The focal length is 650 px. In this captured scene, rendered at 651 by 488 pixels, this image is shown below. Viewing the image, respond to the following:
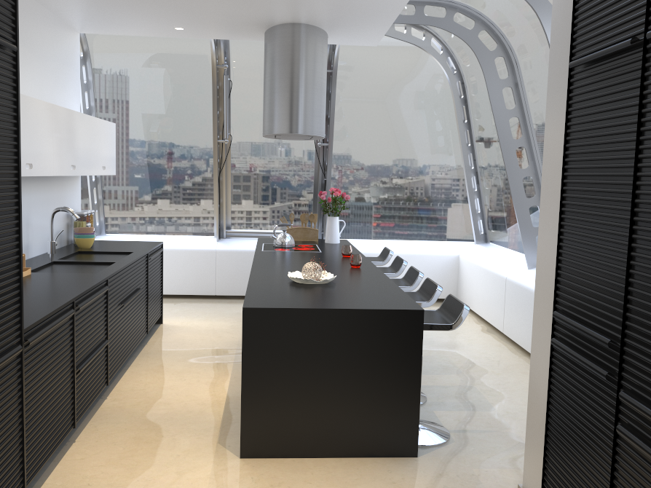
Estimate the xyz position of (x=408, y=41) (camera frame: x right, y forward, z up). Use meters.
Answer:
(0.90, 6.93, 2.18)

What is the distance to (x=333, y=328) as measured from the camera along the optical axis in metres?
3.57

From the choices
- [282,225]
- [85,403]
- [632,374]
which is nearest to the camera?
[632,374]

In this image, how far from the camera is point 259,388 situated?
358 centimetres

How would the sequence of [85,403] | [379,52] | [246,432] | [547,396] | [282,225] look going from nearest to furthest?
1. [547,396]
2. [246,432]
3. [85,403]
4. [282,225]
5. [379,52]

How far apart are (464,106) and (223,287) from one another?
12.2 feet

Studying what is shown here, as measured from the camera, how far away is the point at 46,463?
3477mm

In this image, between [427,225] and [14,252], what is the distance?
641 centimetres

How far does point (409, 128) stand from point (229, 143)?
226 centimetres

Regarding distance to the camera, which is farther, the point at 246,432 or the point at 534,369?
the point at 246,432

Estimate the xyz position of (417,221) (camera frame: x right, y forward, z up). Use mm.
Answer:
(1223, 8572, 295)

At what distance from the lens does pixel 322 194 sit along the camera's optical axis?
22.5 feet

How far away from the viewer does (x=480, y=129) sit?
7.76 m

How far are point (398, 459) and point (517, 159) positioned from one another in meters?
3.65

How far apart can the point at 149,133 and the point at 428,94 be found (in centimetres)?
346

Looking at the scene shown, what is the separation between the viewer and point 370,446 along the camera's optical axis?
3664 millimetres

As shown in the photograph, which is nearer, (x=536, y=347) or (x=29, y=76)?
(x=536, y=347)

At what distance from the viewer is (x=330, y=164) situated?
26.8 ft

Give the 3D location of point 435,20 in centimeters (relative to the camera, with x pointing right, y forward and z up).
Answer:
(105, 611, 212)

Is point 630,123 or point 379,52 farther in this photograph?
point 379,52

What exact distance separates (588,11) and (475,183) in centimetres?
577

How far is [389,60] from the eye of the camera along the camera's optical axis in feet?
25.1

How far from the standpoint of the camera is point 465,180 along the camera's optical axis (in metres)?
8.17
